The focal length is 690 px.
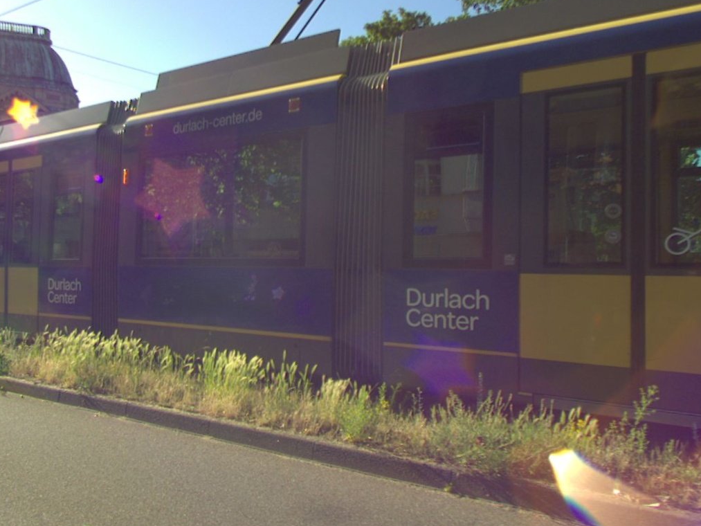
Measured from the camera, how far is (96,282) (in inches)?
312

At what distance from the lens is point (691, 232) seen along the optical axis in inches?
195

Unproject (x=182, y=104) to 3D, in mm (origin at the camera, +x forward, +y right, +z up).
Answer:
(7254, -1809, 1666)

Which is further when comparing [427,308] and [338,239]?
[338,239]

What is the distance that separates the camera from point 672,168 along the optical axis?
5.01 metres

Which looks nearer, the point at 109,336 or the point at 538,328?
the point at 538,328

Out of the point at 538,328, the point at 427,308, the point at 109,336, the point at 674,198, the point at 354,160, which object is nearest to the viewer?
the point at 674,198

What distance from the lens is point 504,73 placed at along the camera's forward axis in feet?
18.1

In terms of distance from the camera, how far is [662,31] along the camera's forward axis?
16.7 ft

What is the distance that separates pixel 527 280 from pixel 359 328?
1.45 metres

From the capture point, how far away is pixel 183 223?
33.7 feet

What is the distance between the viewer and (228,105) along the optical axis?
695 cm

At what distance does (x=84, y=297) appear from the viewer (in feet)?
26.7

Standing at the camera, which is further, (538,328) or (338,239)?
(338,239)

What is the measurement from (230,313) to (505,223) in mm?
2790

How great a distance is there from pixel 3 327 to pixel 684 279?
26.0 feet

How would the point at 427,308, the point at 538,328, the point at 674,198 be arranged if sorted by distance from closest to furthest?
the point at 674,198 < the point at 538,328 < the point at 427,308

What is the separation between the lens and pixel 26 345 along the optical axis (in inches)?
322

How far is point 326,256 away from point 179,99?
98.7 inches

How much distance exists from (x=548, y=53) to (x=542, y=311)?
1.86 m

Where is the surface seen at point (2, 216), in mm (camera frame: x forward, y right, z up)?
(8764, -4736, 608)

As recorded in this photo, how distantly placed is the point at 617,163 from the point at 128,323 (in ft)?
17.9

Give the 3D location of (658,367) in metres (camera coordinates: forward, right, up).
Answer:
(5.03, 1.97, -0.66)
